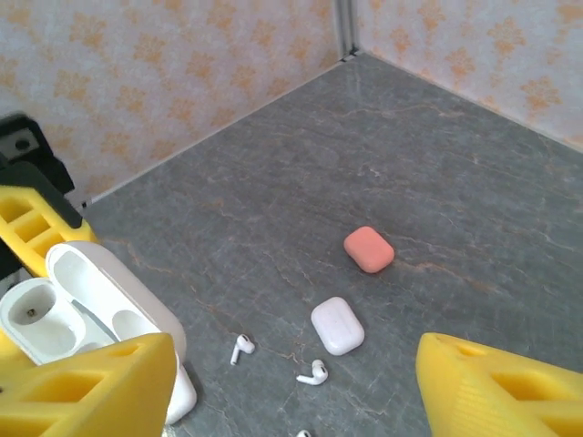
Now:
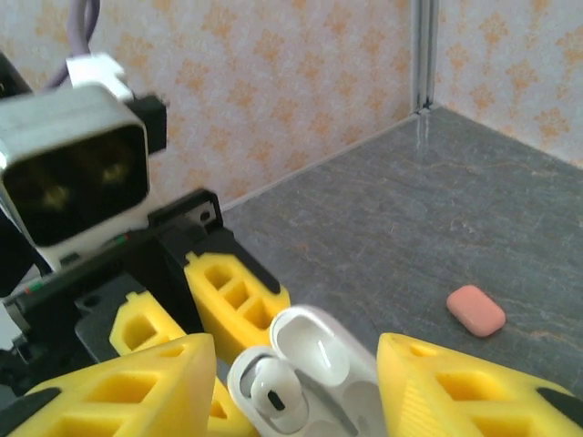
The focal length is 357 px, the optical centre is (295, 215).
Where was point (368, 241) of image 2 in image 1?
[280, 192]
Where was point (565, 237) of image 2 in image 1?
[460, 174]
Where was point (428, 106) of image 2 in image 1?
[354, 53]
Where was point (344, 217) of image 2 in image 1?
[260, 170]
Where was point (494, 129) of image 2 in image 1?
[411, 73]
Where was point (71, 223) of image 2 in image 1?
moved
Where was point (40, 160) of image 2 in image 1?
moved
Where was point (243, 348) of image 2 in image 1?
moved
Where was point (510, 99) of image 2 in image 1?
[424, 40]
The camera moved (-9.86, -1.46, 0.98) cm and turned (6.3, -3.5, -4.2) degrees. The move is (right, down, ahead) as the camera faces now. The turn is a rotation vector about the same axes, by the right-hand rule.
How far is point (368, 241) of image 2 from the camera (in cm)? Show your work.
Same point in image 1: (280, 192)
Lens distortion: small
With the camera's turn undone = (280, 192) rotated by (-6.3, 3.5, 4.2) degrees = (302, 231)
Shift in x = 302 - 368 = -66 px
Pixels from centre = 302 - 295 = 7 px
Depth = (focal length * move right - pixels from centre * move ahead) / shift = (357 * (-9.86) - 7 * 0.98) / (-66) = (-3520.02 - 6.86) / (-66) = -3526.88 / (-66) = 53.4 cm
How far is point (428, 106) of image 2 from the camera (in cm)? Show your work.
Same point in image 1: (354, 53)
Lens distortion: small
With the camera's turn undone = (354, 53) rotated by (-6.3, 3.5, 4.2) degrees = (384, 102)
Shift in x = 384 - 428 = -44 px
Pixels from centre = 384 - 295 = 89 px
Depth = (focal length * move right - pixels from centre * move ahead) / shift = (357 * (-9.86) - 89 * 0.98) / (-44) = (-3520.02 - 87.22) / (-44) = -3607.24 / (-44) = 82.0 cm
